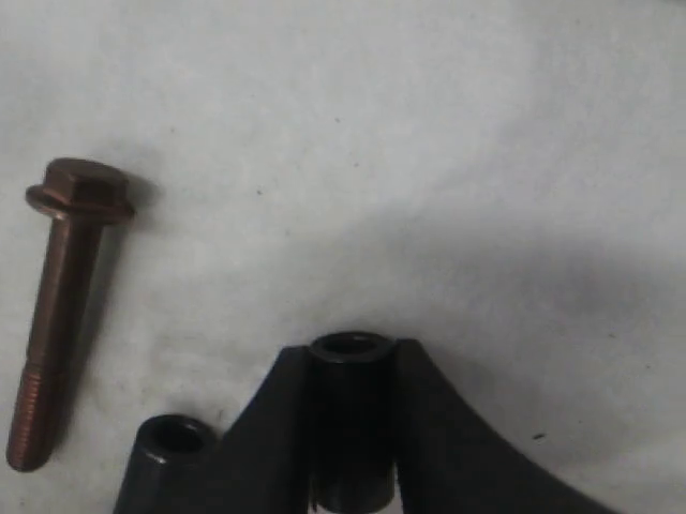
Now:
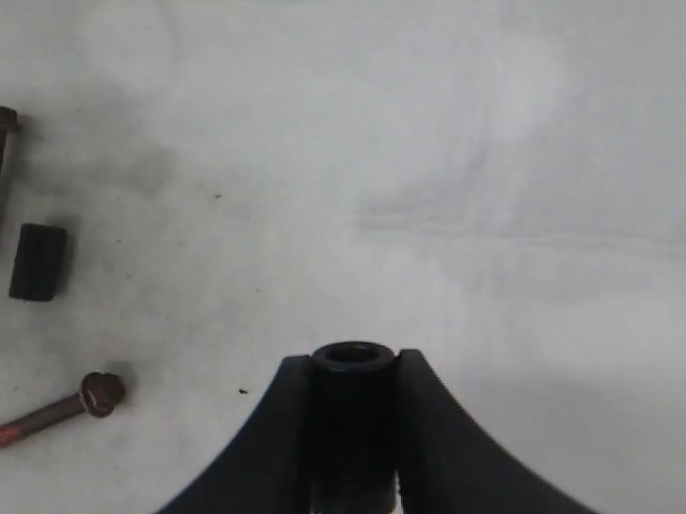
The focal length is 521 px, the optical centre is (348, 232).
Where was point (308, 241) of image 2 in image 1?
out of view
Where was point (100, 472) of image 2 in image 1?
out of view
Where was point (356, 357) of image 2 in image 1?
on the gripper
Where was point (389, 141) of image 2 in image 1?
out of view
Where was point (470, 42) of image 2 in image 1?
out of view
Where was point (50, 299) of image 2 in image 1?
out of view
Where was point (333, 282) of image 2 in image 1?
out of view
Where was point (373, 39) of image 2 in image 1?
out of view
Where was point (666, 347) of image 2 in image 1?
out of view
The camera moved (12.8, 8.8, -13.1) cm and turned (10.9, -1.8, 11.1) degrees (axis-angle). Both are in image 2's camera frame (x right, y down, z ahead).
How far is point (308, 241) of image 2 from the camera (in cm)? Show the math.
Same point in image 1: out of view, so can't triangulate
Depth: about 23.4 cm
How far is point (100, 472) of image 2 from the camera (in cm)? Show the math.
Same point in image 1: out of view, so can't triangulate
Depth: about 23.6 cm
